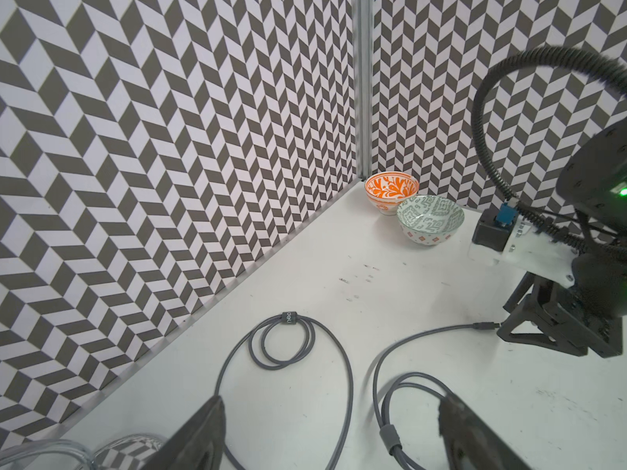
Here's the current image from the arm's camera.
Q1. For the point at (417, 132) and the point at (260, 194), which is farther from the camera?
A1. point at (417, 132)

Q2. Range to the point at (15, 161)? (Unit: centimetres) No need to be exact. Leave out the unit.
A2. 26

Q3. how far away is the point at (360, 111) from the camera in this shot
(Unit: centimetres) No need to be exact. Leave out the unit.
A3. 64

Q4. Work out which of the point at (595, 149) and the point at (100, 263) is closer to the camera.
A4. point at (595, 149)

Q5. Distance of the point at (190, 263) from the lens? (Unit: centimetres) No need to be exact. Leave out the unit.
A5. 42

